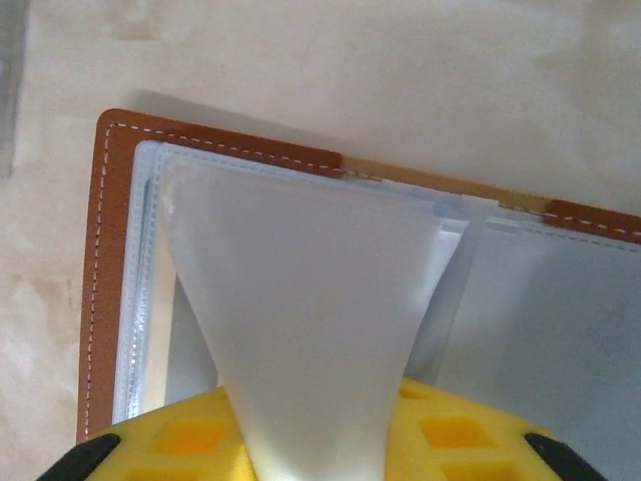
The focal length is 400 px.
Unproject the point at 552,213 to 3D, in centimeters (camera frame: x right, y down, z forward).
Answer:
(4.8, -0.6, 8.2)

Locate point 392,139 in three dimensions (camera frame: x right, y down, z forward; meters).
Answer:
(0.016, -0.023, 0.088)

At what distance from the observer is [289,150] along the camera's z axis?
3.61 inches

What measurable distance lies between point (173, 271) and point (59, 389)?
0.066m

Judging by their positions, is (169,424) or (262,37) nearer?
(169,424)

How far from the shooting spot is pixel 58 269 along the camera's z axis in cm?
11.2

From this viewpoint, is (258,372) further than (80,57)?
No

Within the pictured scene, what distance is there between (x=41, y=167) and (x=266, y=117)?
0.217 ft

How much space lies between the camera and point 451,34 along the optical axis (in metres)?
0.082

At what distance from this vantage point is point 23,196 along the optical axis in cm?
11.0

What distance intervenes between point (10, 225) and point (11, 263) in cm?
1.1

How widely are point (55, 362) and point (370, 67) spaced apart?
0.121 metres

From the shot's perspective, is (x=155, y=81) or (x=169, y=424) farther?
(x=155, y=81)

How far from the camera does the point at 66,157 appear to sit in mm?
105

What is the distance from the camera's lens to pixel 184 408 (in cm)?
7.3

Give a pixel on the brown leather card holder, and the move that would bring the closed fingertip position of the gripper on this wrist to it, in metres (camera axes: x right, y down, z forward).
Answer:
(100,251), offset (-0.055, -0.034, 0.003)

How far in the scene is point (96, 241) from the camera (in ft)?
0.317

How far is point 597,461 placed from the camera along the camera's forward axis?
86 millimetres
